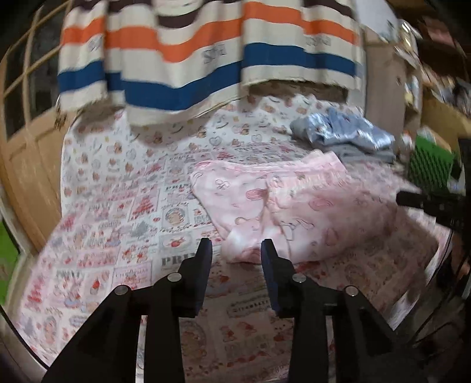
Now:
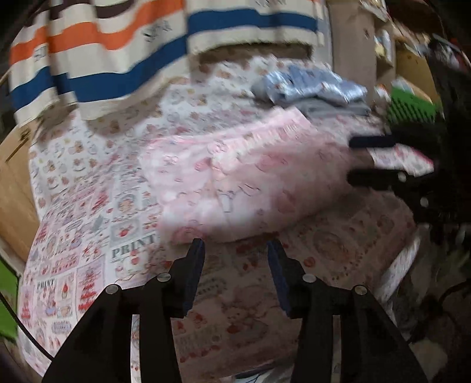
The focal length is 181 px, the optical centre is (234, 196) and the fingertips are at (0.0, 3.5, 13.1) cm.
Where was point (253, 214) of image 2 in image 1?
[309, 244]
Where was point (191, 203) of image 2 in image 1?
[254, 228]
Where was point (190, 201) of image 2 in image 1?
[253, 227]
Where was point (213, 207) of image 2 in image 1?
[276, 234]
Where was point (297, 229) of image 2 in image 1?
[332, 260]
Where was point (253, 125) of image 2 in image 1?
[295, 163]
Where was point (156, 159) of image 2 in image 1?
[209, 181]
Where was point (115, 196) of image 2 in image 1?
[162, 207]
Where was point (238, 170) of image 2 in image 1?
[293, 206]
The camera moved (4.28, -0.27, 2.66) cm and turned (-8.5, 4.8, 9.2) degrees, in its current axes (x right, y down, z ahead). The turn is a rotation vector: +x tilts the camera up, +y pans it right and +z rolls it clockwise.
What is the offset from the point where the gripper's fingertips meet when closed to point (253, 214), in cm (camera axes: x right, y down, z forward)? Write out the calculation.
Match in image 1: (309, 244)
Lens distortion: too large to triangulate
Depth by eye ≈ 12.7 cm
Right of the camera = (x − centre x) × depth / focal length = (253 − 234) × 12.7 / 181 = 1.3 cm
Down from the camera = (y − centre y) × depth / focal length = (214 − 196) × 12.7 / 181 = 1.3 cm
Offset = (right, down, depth) − fingertips = (1.3, 1.3, 12.7) − (0.0, 3.5, 13.1) = (1.3, -2.2, -0.4) cm
Between the fingers? no
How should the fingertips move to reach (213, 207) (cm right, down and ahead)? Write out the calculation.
Match in image 1: (276, 234)
Lens distortion: small
With the camera's turn undone = (276, 234) rotated by (8.5, -4.8, -9.2) degrees = (263, 201)
Shift in x = 263 − 213 = 50 px
Pixels from centre = 263 − 234 = 29 px
Depth = (focal length × move right − pixels from centre × move ahead) / shift = (181 × 4.28 − 29 × 2.66) / 50 = (774.68 − 77.14) / 50 = 697.54 / 50 = 14.0 cm
Right of the camera = (x − centre x) × depth / focal length = (213 − 234) × 14.0 / 181 = -1.6 cm
Down from the camera = (y − centre y) × depth / focal length = (207 − 196) × 14.0 / 181 = 0.9 cm
Offset = (right, down, depth) − fingertips = (-1.6, 0.9, 14.0) − (0.0, 3.5, 13.1) = (-1.6, -2.6, 0.9) cm
Between the fingers? no
